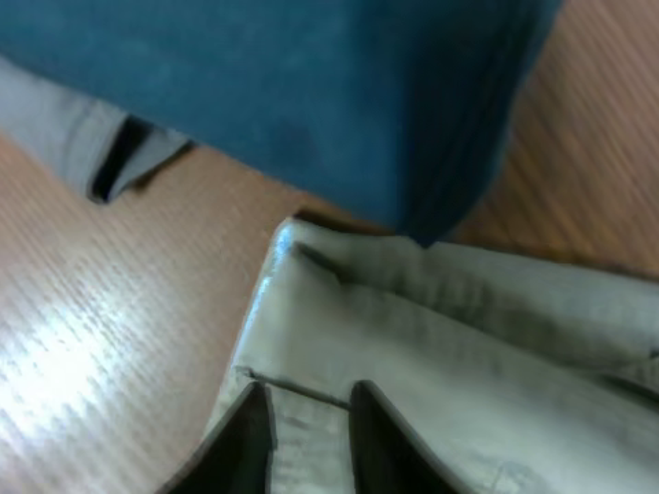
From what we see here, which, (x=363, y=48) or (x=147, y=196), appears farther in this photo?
(x=147, y=196)

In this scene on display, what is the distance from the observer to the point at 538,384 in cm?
18.6

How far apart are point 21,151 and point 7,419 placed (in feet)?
0.329

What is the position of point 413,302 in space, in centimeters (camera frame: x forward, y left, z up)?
(18.1, -3.4, -2.2)

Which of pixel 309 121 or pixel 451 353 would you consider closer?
pixel 309 121

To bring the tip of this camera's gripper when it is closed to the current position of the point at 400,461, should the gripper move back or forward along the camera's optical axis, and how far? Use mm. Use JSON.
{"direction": "back", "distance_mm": 31}

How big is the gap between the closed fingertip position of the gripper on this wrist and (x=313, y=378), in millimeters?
80

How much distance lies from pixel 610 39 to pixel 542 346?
0.139 metres

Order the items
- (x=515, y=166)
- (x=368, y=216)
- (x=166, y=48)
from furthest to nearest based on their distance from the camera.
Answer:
(x=515, y=166)
(x=368, y=216)
(x=166, y=48)

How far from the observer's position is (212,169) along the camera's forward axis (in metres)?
0.172

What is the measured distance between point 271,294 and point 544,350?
0.117 metres

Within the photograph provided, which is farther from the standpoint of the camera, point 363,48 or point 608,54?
point 608,54

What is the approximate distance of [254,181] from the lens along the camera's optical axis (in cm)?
17.5

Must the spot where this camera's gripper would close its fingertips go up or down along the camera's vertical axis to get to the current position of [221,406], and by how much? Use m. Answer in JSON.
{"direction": "down", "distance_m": 0.029}

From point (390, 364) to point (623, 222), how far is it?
124mm

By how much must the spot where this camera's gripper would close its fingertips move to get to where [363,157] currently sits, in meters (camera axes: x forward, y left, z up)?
(0.021, -0.014, 0.057)

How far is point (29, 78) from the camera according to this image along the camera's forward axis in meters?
0.128

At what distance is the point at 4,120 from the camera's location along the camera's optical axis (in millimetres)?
136

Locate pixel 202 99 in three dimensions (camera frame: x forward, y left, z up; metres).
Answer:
(0.111, 0.032, 0.037)

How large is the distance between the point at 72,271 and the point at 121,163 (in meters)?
0.048

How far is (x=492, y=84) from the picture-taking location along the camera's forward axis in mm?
112

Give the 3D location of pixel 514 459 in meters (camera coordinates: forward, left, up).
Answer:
(0.186, -0.076, -0.088)

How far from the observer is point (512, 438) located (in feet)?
0.605

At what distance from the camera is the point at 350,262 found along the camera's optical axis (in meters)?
0.178

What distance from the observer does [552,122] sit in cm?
19.7

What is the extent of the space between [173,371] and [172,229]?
5.5 centimetres

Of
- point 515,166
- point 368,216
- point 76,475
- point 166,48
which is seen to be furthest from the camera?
point 515,166
